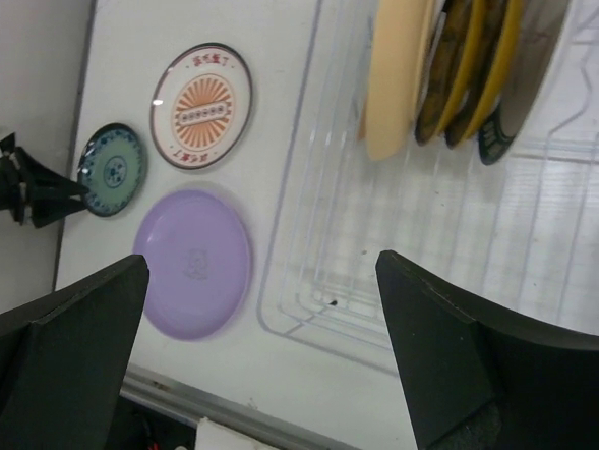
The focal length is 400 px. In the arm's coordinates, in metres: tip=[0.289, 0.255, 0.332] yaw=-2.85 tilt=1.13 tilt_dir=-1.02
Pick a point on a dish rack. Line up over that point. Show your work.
Dish rack: at (426, 256)
Where the gripper would land: (416, 274)
Error right in the image ≈ 0.011 m
Error up in the image ≈ 0.017 m
Image right, in the arm's axes = (cos(yaw), sin(yaw)) = (cos(-2.85), sin(-2.85)) = (-0.958, -0.287)
Image up, in the arm's axes = (-sin(yaw), cos(yaw)) = (0.287, -0.958)
Move = error right * image right + error up * image up = 0.011 * (-0.958, -0.287) + 0.017 * (0.287, -0.958) = (-0.006, -0.019) m
Goal = tip + move = (0.289, 0.255) + (-0.006, -0.019) = (0.283, 0.236) m
Length of the move = sqrt((-0.006)^2 + (-0.019)^2) = 0.01992 m
Already lined up (within 0.02 m)? 0.01992 < 0.02, so yes
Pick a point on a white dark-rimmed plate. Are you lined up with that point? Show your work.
White dark-rimmed plate: at (548, 12)
Where the gripper would land: (416, 274)
Error right in the image ≈ 0.118 m
Error up in the image ≈ 0.147 m
Image right, in the arm's axes = (cos(yaw), sin(yaw)) = (cos(-2.85), sin(-2.85)) = (-0.958, -0.287)
Image up, in the arm's axes = (-sin(yaw), cos(yaw)) = (0.287, -0.958)
Move = error right * image right + error up * image up = 0.118 * (-0.958, -0.287) + 0.147 * (0.287, -0.958) = (-0.071, -0.175) m
Goal = tip + move = (0.289, 0.255) + (-0.071, -0.175) = (0.218, 0.080) m
Length of the move = sqrt((-0.071)^2 + (-0.175)^2) = 0.189 m
Lined up (within 0.02 m)? 0.189 >= 0.02, so no
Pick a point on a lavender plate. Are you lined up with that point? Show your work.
Lavender plate: at (192, 263)
Where the gripper would land: (416, 274)
Error right in the image ≈ -0.287 m
Error up in the image ≈ 0.021 m
Image right, in the arm's axes = (cos(yaw), sin(yaw)) = (cos(-2.85), sin(-2.85)) = (-0.958, -0.287)
Image up, in the arm's axes = (-sin(yaw), cos(yaw)) = (0.287, -0.958)
Move = error right * image right + error up * image up = -0.287 * (-0.958, -0.287) + 0.021 * (0.287, -0.958) = (0.281, 0.062) m
Goal = tip + move = (0.289, 0.255) + (0.281, 0.062) = (0.570, 0.317) m
Length of the move = sqrt(0.281^2 + 0.062^2) = 0.288 m
Lined up (within 0.02 m)? 0.288 >= 0.02, so no
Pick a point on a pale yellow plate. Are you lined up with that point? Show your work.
Pale yellow plate: at (401, 53)
Where the gripper would land: (416, 274)
Error right in the image ≈ 0.038 m (measured parallel to the ground, though from here the point appears left of the landing spot)
Error up in the image ≈ 0.129 m
Image right, in the arm's axes = (cos(yaw), sin(yaw)) = (cos(-2.85), sin(-2.85)) = (-0.958, -0.287)
Image up, in the arm's axes = (-sin(yaw), cos(yaw)) = (0.287, -0.958)
Move = error right * image right + error up * image up = 0.038 * (-0.958, -0.287) + 0.129 * (0.287, -0.958) = (0.001, -0.134) m
Goal = tip + move = (0.289, 0.255) + (0.001, -0.134) = (0.290, 0.121) m
Length of the move = sqrt(0.001^2 + (-0.134)^2) = 0.134 m
Lined up (within 0.02 m)? 0.134 >= 0.02, so no
